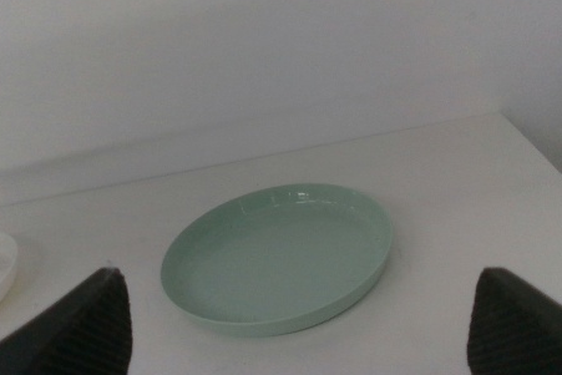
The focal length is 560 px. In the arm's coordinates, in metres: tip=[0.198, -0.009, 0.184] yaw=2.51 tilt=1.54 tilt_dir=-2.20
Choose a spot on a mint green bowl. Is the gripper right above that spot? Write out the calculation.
Mint green bowl: at (277, 257)
Where the gripper would land: below the picture
Offset right in the picture: about -0.036 m
Offset up in the picture: about 0.295 m
Picture right, in the arm's axes = (cos(yaw), sin(yaw)) = (cos(2.51), sin(2.51)) = (-0.807, 0.590)
Picture up, in the arm's axes = (-sin(yaw), cos(yaw)) = (-0.590, -0.807)
Move = offset right * picture right + offset up * picture up = -0.036 * (-0.807, 0.590) + 0.295 * (-0.590, -0.807) = (-0.145, -0.259) m
Target = tip + move = (0.198, -0.009) + (-0.145, -0.259) = (0.053, -0.268) m
Distance to move = sqrt((-0.145)^2 + (-0.259)^2) = 0.297 m
Lined up (within 0.02 m)? 0.297 >= 0.02, so no
